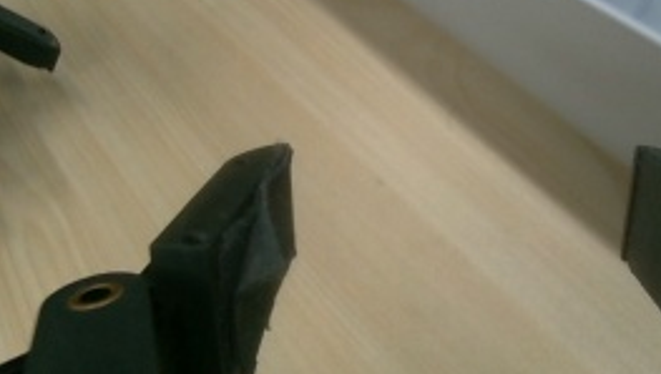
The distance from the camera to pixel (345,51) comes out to 25.8 centimeters.
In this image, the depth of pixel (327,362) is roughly 19.6 centimeters.
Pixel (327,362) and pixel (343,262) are 3.6 centimeters apart.
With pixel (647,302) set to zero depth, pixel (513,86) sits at 5.2 centimeters.
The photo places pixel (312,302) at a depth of 20.7 centimeters.
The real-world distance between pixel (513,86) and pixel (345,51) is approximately 8.2 centimeters.
